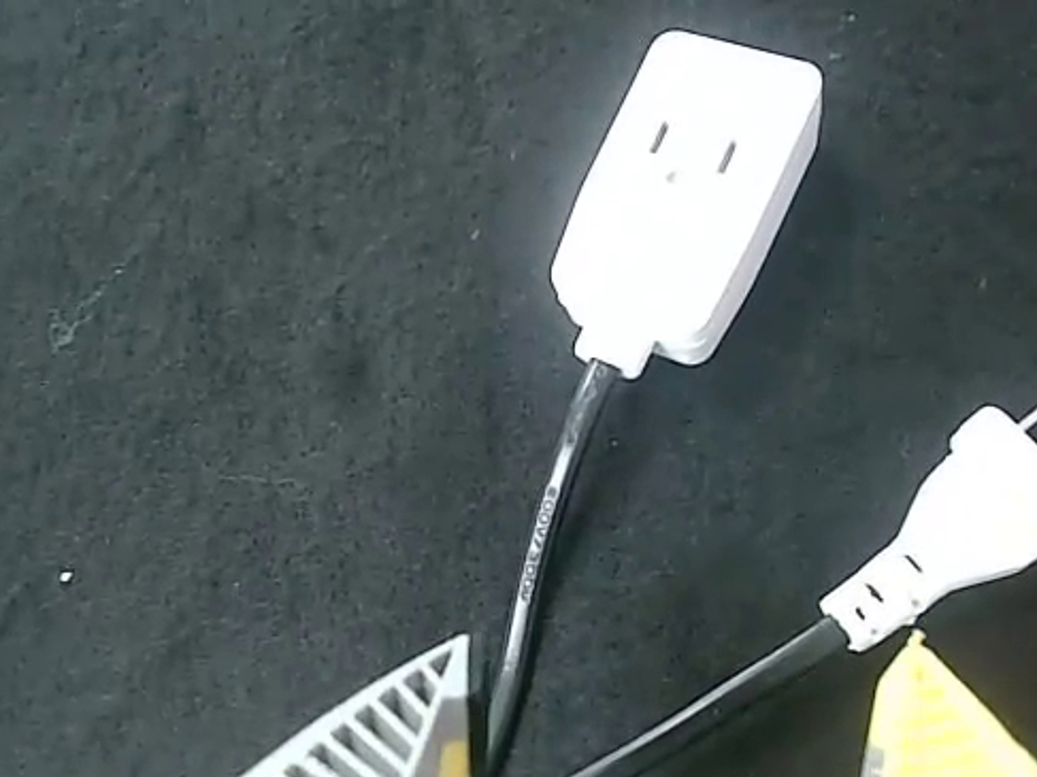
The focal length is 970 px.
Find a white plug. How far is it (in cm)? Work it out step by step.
Pixel: (705, 154)
Endpoints: (607, 361), (755, 50)
Size in the image = √((755 - 607)² + (361 - 50)²) = 344 px
Actual size ≈ 5.5 cm
Distance from the camera = focal length × actual size / size in the image = 970 × 5.5 / 344 = 15.5 cm
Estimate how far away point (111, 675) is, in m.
0.18
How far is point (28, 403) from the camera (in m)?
0.20
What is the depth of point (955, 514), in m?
0.14
